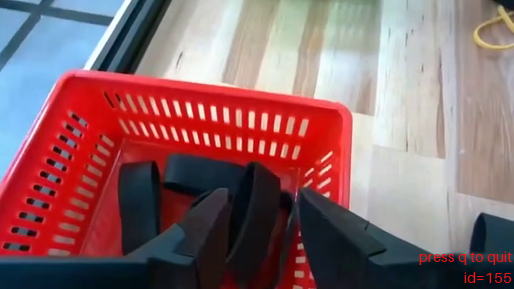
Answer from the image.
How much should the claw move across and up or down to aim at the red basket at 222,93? Shift 1.9 cm left and 3.6 cm up.
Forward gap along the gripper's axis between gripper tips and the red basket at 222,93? Roughly 4.2 cm ahead of the tips.
